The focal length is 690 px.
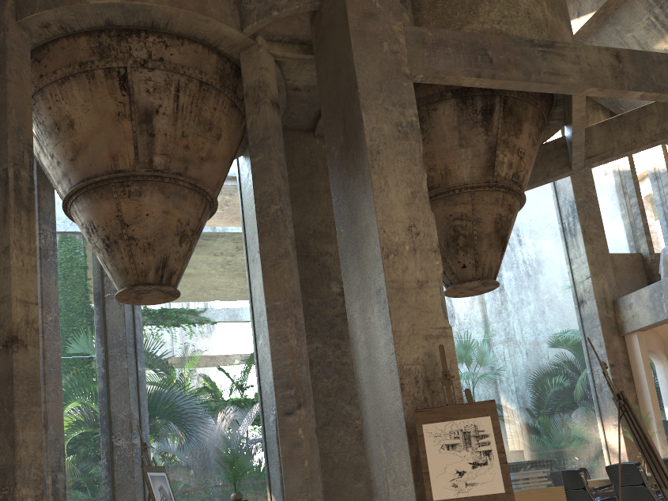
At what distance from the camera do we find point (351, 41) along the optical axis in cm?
747

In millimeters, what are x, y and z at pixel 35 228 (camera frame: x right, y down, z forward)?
(-3135, -226, 7301)

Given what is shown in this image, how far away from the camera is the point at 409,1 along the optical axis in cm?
942

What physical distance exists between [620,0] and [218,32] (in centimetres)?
895

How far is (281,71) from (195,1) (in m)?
1.57

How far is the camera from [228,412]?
42229 mm

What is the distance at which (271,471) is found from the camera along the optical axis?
32.2 feet

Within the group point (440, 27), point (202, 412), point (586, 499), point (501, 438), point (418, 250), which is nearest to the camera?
point (501, 438)

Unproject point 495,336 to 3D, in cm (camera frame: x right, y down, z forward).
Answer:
(1256, 669, 5413)

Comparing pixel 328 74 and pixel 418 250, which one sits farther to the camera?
pixel 328 74

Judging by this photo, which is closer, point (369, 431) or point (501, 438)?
point (501, 438)

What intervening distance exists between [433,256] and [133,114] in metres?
4.01

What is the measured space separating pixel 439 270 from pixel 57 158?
16.3ft

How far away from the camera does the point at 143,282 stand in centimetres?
857

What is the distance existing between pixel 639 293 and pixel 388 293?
8.60 m

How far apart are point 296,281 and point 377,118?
2.03m

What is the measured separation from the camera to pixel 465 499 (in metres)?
5.44

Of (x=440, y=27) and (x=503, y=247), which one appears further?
(x=503, y=247)

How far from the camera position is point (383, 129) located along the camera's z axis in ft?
23.6

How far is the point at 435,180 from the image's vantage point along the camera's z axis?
397 inches

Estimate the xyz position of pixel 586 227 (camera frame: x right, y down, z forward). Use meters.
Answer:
(5.10, -0.44, 14.44)

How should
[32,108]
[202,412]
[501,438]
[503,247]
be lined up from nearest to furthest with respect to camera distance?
[501,438], [32,108], [503,247], [202,412]

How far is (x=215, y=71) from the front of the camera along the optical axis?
890cm
